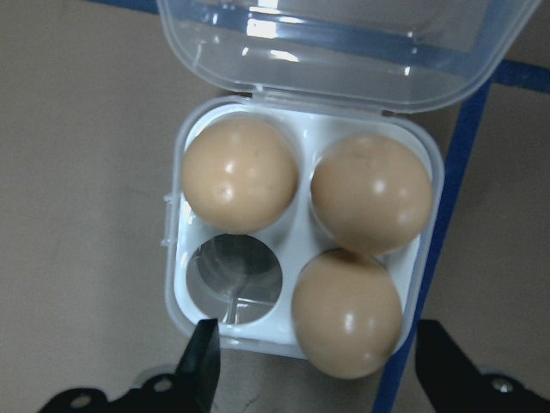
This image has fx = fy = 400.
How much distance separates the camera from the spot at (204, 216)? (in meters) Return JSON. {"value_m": 0.136}
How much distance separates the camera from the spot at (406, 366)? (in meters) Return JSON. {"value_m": 0.202}
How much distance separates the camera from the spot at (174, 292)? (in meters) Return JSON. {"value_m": 0.168}
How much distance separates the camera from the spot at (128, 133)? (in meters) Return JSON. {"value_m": 0.186}
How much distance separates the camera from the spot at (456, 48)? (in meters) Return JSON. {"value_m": 0.168}
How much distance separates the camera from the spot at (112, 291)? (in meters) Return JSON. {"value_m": 0.203}
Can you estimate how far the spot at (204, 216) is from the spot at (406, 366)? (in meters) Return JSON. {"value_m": 0.137}
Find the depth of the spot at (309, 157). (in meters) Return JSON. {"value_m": 0.155}
